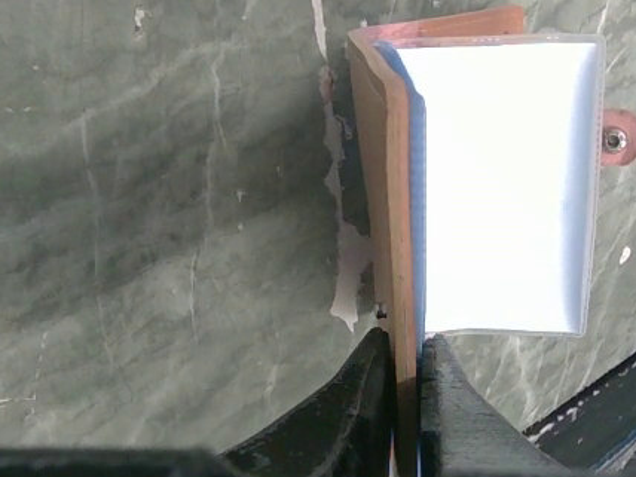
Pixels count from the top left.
### Not the pixel distance, the real one: how far is the surface at [37, 289] from the surface at [75, 345], in mm? Number only.
18

### Kindly provide the distance between the surface at [152, 30] and the surface at [180, 422]. Measure in mm. Number only.
109

### What's the depth of the surface at [75, 345] in this frame, in mm? Number only.
174

